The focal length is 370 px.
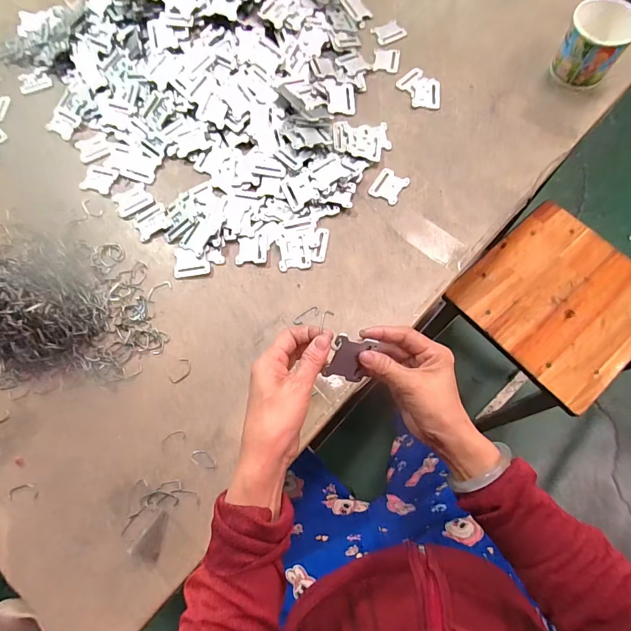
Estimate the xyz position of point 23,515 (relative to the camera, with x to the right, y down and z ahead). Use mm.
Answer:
(-336, 231, 412)

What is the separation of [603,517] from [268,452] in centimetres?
129.8

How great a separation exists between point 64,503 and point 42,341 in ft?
0.64

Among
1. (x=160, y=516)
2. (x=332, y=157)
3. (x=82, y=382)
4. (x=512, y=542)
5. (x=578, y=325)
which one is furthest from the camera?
(x=578, y=325)

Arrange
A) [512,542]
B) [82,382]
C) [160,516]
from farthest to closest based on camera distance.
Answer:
1. [82,382]
2. [160,516]
3. [512,542]

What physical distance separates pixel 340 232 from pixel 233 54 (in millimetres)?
330

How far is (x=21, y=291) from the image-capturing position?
442 mm

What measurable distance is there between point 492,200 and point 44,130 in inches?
27.78

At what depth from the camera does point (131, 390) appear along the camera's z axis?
1.528 ft

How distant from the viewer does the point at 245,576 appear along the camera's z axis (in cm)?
27.5

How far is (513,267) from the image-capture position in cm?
68.4

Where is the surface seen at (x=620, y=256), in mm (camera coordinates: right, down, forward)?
(550, -104, 678)

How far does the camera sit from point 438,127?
1.953 ft

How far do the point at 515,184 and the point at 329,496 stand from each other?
21.23 inches

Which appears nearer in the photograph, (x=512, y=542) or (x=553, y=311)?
(x=512, y=542)

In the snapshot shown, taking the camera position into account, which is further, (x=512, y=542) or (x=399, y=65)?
(x=399, y=65)

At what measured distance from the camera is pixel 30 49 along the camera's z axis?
0.67 m

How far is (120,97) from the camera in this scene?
0.62 metres

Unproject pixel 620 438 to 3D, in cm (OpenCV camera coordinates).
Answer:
(96.3, 39.1, 114.8)

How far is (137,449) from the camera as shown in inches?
17.19

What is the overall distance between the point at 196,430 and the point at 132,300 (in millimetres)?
200

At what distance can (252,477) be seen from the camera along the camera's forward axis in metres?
0.28

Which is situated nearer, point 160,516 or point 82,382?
point 160,516
